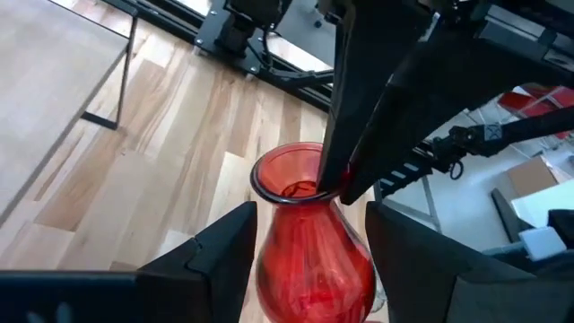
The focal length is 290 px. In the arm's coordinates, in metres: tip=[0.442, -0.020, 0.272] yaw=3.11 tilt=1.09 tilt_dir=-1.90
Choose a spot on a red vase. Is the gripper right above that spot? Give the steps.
Red vase: at (316, 270)
Spot straight below the gripper: (302, 224)
Error right in the picture ≈ 0.012 m
Error up in the picture ≈ -0.014 m
Picture right, in the arm's axes = (cos(yaw), sin(yaw)) = (cos(3.11), sin(3.11)) = (-1.000, 0.032)
Picture up, in the arm's axes = (-sin(yaw), cos(yaw)) = (-0.032, -1.000)
Move = error right * picture right + error up * picture up = 0.012 * (-1.000, 0.032) + (-0.014) * (-0.032, -1.000) = (-0.012, 0.014) m
Target = tip + move = (0.442, -0.020) + (-0.012, 0.014) = (0.430, -0.006) m
Distance to move = sqrt((-0.012)^2 + 0.014^2) = 0.018 m
Lined up (within 0.02 m)? 0.018 < 0.02, so yes
